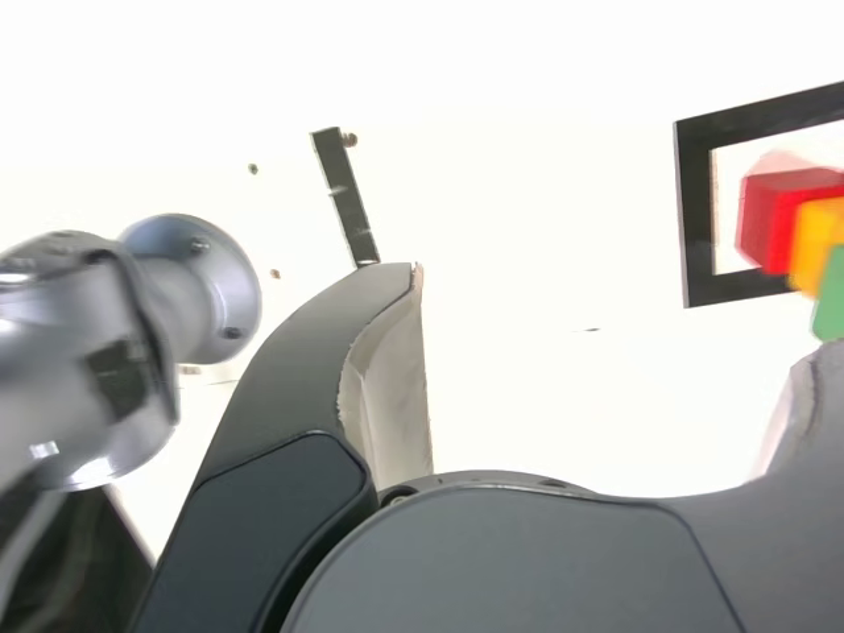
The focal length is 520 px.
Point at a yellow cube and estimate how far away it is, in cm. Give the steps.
Pixel: (819, 231)
Edges: (811, 295), (823, 200)
Span in the image = sqrt((823 - 811)^2 + (295 - 200)^2) = 96 px
True span: about 4.3 cm
Distance = focal length * true span / span in the image = 520 * 4.3 / 96 = 23.3 cm
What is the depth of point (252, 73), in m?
0.28
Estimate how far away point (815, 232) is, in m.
0.22
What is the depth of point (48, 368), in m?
0.22
